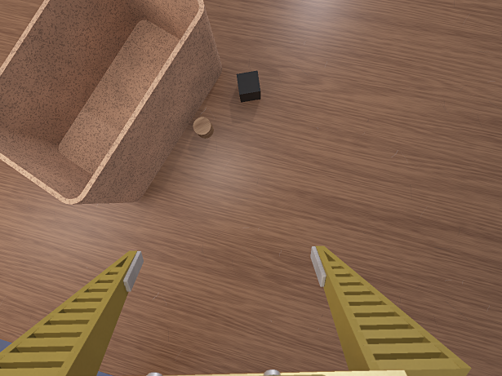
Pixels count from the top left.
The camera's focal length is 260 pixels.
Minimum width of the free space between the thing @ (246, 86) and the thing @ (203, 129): 5.6cm
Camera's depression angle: 87 degrees
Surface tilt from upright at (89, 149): 90 degrees
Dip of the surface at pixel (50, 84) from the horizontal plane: 90 degrees
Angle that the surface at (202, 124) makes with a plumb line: 90 degrees
